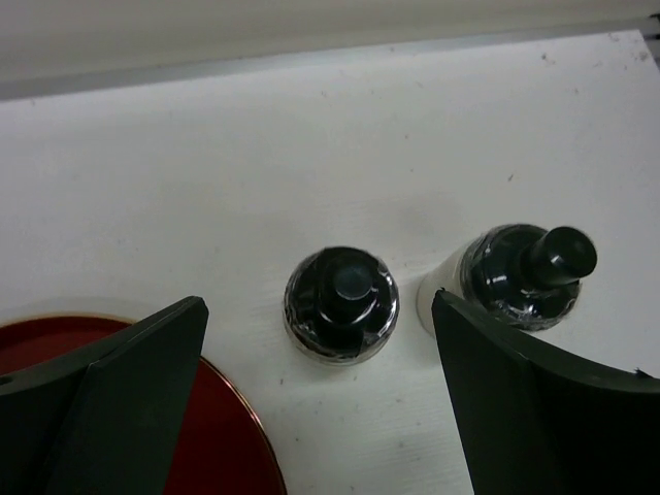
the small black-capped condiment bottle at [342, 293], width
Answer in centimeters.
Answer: ~5.6 centimeters
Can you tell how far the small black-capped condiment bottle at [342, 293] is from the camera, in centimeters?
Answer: ~16.8 centimeters
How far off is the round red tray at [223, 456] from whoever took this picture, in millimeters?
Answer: ~269 millimeters
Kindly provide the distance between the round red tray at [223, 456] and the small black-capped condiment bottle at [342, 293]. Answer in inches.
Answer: ~6.9 inches
